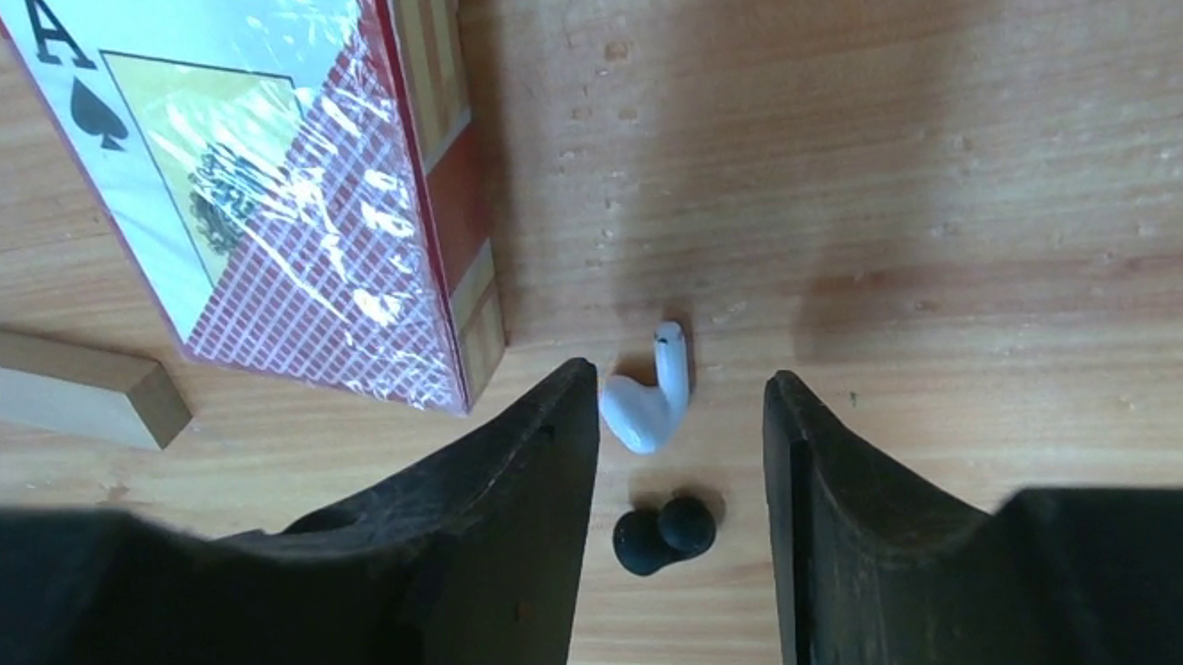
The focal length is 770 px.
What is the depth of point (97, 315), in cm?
19.3
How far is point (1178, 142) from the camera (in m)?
0.11
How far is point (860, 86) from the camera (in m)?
0.12
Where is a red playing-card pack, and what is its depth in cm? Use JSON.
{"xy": [263, 145], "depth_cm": 12.0}
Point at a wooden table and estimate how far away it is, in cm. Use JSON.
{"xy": [1121, 127], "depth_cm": 11.4}
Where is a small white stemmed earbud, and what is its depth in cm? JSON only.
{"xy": [647, 395], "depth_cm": 16.6}
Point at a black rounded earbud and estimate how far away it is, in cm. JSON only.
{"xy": [662, 535], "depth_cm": 19.2}
